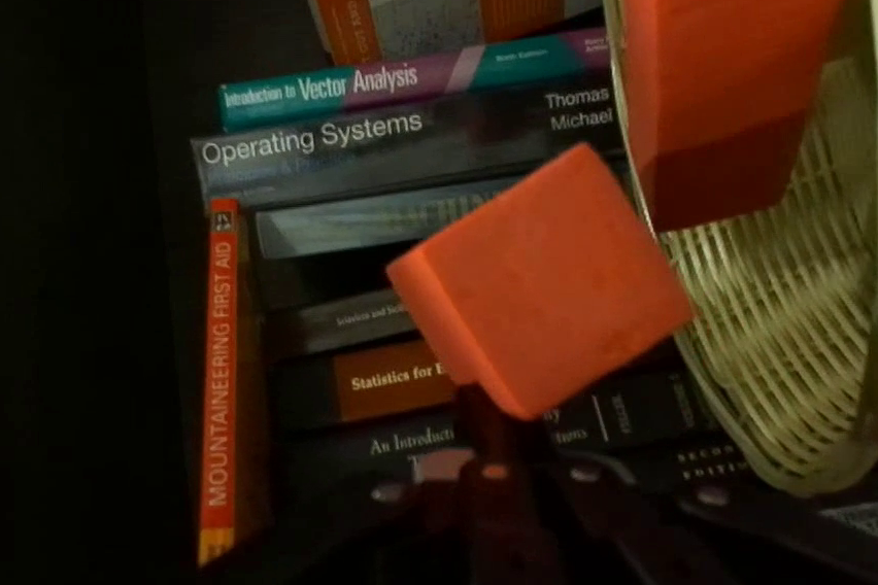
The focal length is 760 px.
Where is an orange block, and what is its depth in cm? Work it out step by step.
Pixel: (541, 295)
Edge pixels: (438, 356), (644, 227)
Size in the image = √((644 − 438)² + (356 − 227)²) = 243 px
True size ≈ 4.8 cm
Distance from the camera = focal length × true size ÷ size in the image = 760 × 4.8 ÷ 243 = 15.0 cm
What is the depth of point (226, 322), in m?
0.283
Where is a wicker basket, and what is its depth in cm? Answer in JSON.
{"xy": [852, 284], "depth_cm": 25.6}
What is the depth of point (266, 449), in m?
0.308
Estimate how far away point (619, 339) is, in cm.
14.4
